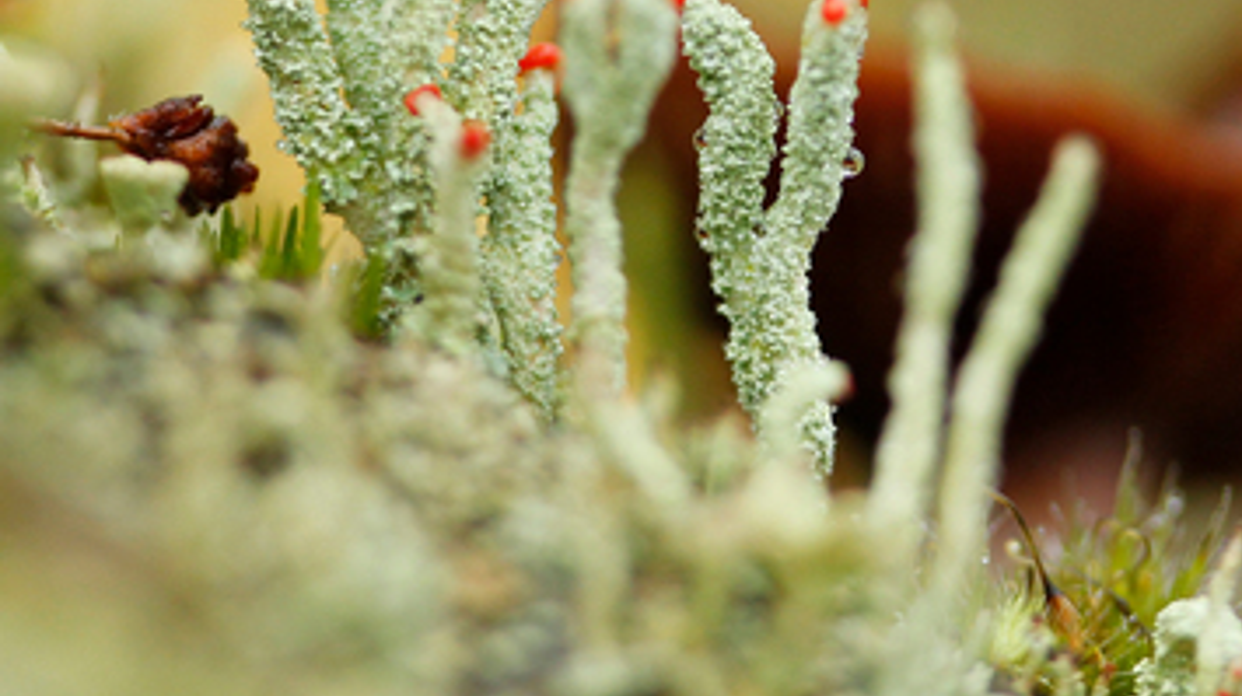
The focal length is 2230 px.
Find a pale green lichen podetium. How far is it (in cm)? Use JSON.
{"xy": [932, 285], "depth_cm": 5.9}
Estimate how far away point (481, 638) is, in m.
0.05
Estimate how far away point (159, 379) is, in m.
0.06
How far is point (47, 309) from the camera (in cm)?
5.9
